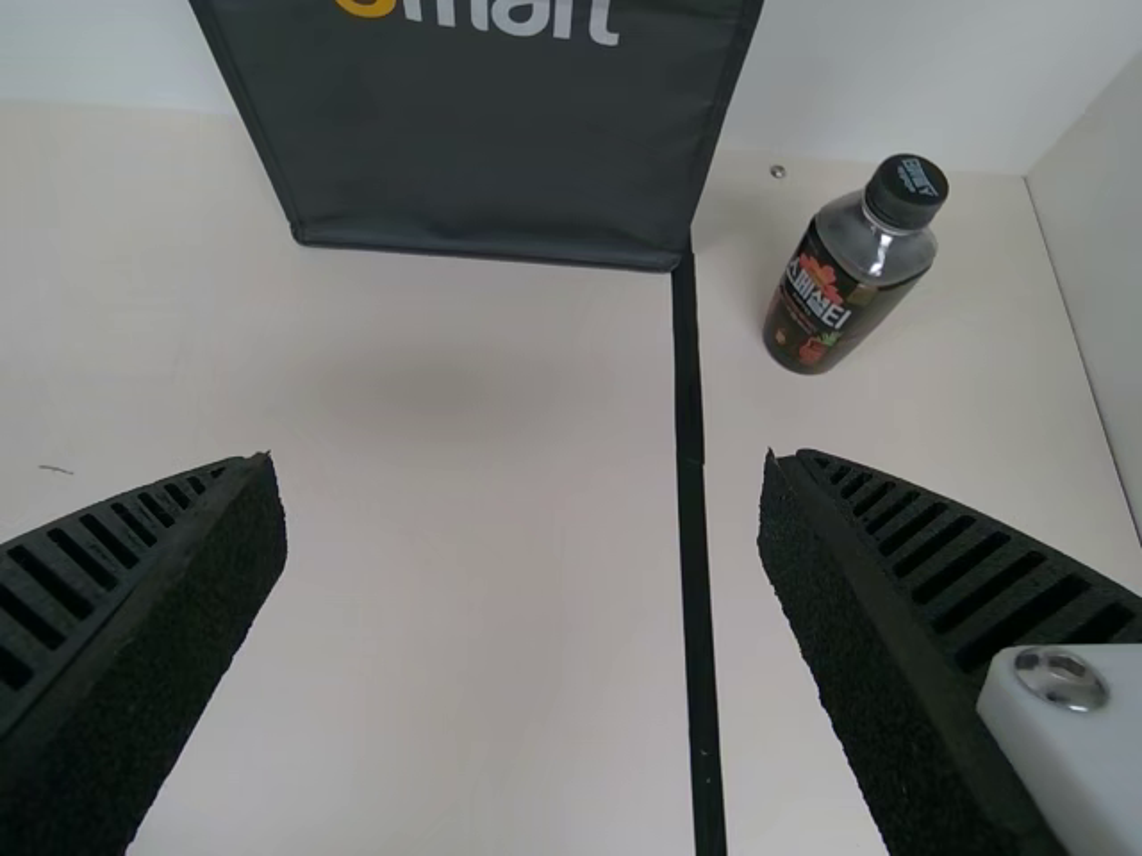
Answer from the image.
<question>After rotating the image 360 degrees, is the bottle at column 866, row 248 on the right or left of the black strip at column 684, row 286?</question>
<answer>right</answer>
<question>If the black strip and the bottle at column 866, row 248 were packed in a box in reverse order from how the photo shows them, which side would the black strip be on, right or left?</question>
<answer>right</answer>
